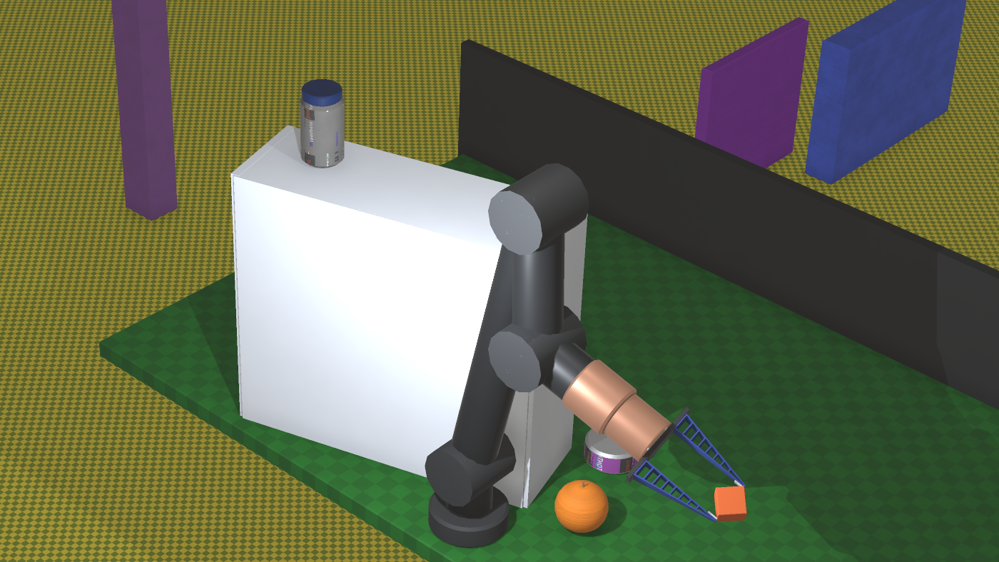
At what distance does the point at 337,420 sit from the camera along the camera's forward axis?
3061mm

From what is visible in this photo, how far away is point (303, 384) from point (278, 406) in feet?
0.227

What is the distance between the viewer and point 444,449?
2858 millimetres

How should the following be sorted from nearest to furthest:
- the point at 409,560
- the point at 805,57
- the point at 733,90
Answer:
the point at 409,560
the point at 733,90
the point at 805,57

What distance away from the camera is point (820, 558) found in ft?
9.589

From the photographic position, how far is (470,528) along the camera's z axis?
2896 millimetres

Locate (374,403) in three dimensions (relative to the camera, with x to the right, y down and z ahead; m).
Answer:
(-0.178, 0.174, 3.013)

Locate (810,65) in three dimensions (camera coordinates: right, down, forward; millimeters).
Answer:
(901, -624, 6128)

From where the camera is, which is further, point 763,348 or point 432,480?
point 763,348

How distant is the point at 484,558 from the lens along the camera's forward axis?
2897 mm

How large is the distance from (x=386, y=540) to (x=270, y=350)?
4.301 feet

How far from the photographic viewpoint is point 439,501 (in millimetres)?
2942

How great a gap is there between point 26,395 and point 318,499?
74.4 centimetres

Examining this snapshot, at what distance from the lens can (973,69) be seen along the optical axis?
20.153 ft

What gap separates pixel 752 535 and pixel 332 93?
0.847 metres

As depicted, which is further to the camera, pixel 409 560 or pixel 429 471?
pixel 409 560

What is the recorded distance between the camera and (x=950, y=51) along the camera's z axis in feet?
18.966
